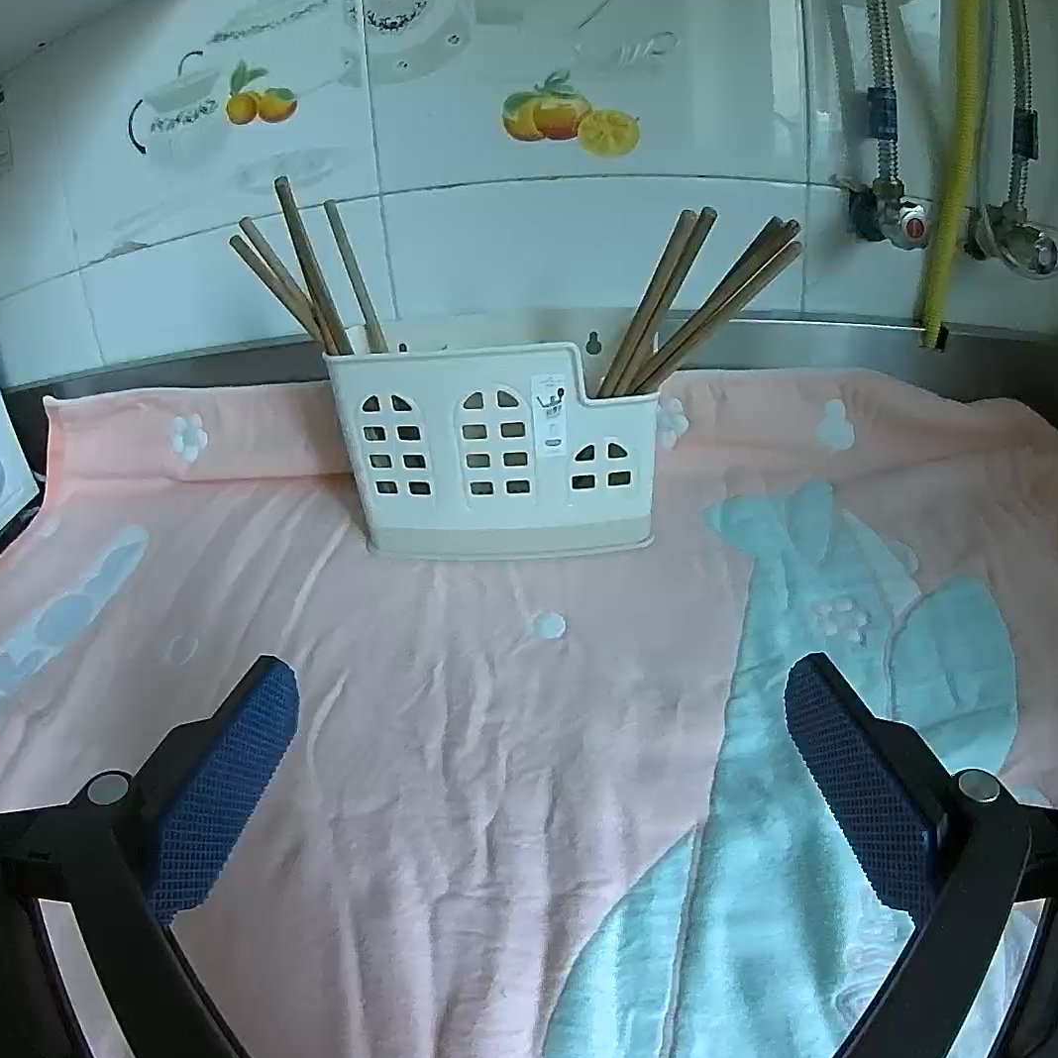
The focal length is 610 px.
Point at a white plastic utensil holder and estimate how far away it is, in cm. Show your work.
Location: (500, 462)
Edge pixels: (348, 448), (656, 423)
Size in the image = √((656 - 348)² + (448 - 423)²) = 309 px
True size ≈ 18.7 cm
Depth = focal length · true size / size in the image = 610 · 18.7 / 309 = 36.9 cm
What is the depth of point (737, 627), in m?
0.325
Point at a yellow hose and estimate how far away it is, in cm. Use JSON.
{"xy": [961, 85], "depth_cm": 29.7}
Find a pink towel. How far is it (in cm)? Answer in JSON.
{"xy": [461, 709], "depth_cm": 29.0}
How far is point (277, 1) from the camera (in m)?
0.328
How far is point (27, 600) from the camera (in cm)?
36.4
